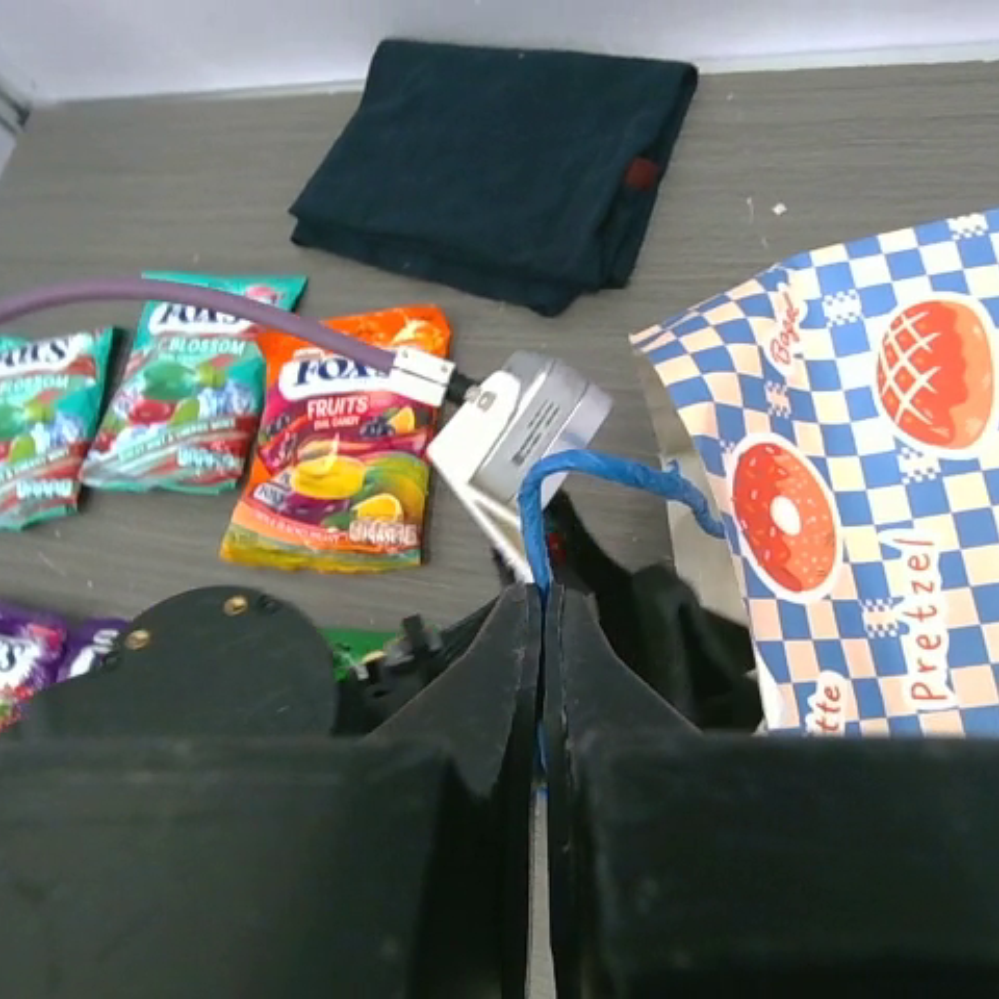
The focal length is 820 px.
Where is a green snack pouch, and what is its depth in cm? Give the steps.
Position in the image: (36, 390)
Opposite edges: (4, 526), (48, 340)
Apparent span = sqrt((48 - 4)^2 + (526 - 340)^2) = 191 px
Physical span: about 14.4 cm
Distance from the camera = focal length * physical span / apparent span = 820 * 14.4 / 191 = 61.8 cm
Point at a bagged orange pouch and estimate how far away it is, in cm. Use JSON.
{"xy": [331, 500], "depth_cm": 49.0}
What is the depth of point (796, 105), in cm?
51.1
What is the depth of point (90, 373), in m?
0.597
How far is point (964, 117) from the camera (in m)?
0.473
